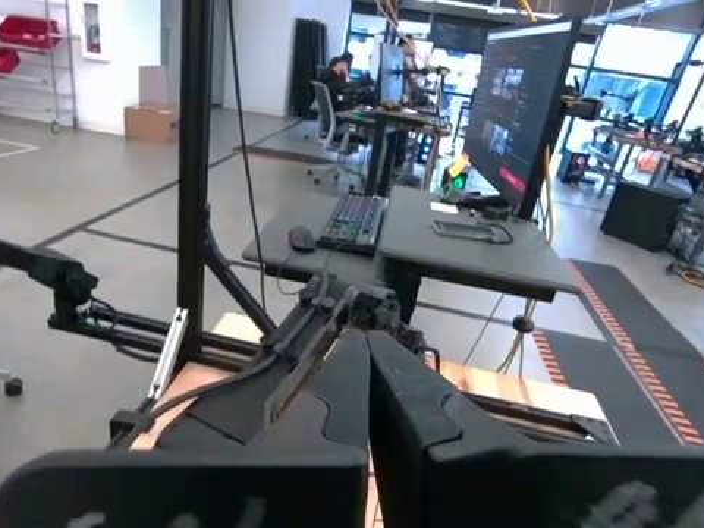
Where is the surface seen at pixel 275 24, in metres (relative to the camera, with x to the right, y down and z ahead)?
(-0.951, -2.940, 5.812)

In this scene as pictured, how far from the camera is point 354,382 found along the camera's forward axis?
0.259ft

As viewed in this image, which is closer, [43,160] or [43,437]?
[43,437]

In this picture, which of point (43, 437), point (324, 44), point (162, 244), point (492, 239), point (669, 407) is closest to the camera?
point (492, 239)

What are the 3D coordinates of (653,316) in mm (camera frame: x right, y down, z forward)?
(2102, 365, 3466)

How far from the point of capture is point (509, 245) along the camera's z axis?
4.157 ft

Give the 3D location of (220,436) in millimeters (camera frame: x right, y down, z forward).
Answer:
(-91, 119, 326)

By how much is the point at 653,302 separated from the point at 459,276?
3280 mm

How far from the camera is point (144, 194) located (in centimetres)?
396.1

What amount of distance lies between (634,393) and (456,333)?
3.037 feet

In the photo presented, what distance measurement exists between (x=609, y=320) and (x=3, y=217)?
414.7 cm

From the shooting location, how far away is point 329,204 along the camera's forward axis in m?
1.532

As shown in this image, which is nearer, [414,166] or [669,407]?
[669,407]

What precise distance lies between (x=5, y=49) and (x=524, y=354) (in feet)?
19.938

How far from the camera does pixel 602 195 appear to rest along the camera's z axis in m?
6.180

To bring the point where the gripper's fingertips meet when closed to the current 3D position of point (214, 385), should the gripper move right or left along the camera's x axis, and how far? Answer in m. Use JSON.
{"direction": "left", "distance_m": 0.109}

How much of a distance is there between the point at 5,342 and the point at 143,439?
1813 mm

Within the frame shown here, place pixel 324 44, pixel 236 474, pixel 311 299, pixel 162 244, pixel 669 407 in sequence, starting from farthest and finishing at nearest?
pixel 324 44 → pixel 162 244 → pixel 669 407 → pixel 311 299 → pixel 236 474

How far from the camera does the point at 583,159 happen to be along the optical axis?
598.9 cm

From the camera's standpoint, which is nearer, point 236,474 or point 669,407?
point 236,474

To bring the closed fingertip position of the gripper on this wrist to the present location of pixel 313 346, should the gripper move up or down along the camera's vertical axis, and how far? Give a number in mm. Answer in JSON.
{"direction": "down", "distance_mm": 51}

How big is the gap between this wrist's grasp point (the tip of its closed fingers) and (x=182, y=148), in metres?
0.664

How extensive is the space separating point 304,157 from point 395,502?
5.407m

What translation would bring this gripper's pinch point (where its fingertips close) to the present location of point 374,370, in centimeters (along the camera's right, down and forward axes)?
(0.0, 0.0, -2.3)

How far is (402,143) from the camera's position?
13.575ft

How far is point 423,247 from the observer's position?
115.6 centimetres

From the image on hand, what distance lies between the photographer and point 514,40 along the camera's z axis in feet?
3.877
